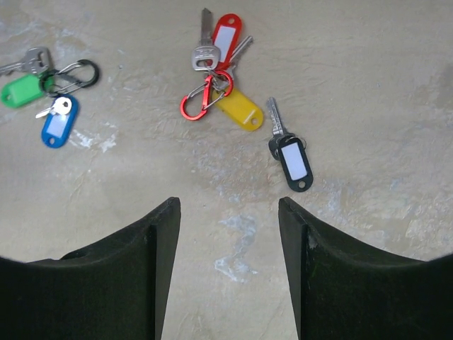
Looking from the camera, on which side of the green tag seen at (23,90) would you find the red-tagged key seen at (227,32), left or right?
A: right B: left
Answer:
A
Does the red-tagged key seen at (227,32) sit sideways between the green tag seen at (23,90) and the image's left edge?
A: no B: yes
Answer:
A
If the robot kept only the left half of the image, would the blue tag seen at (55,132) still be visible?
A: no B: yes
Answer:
B
